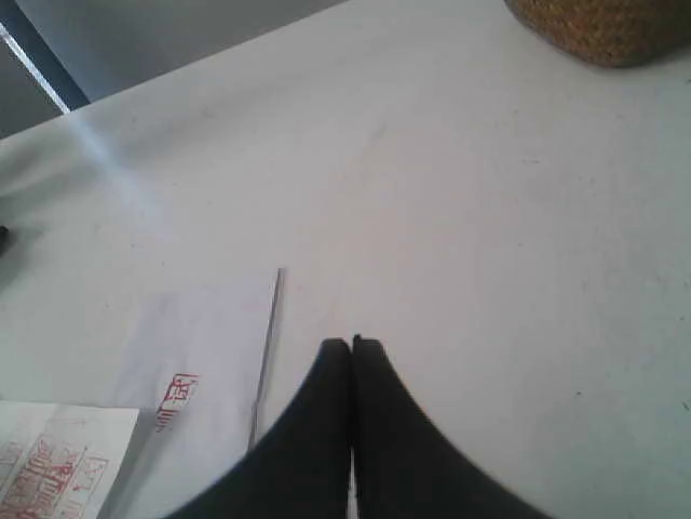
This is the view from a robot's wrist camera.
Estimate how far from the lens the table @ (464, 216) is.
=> 12.7 in or so.
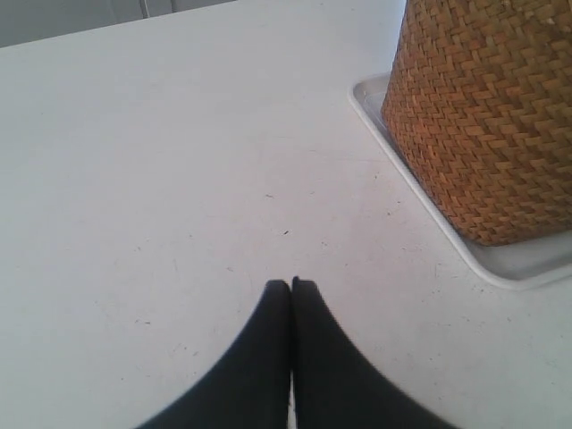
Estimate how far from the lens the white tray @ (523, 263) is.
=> 12.8 in or so.
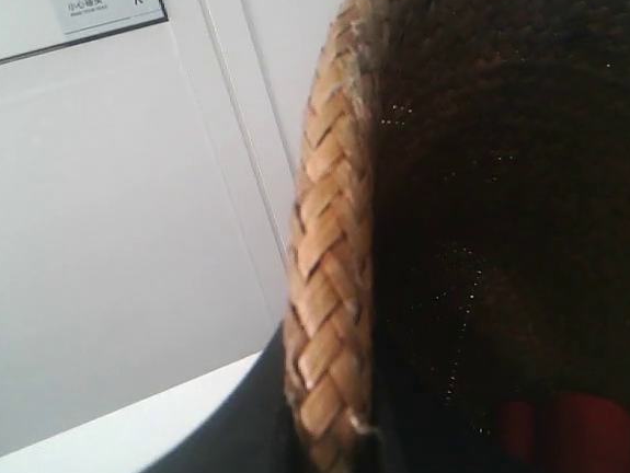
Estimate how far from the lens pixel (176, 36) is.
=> 32.4 in or so.
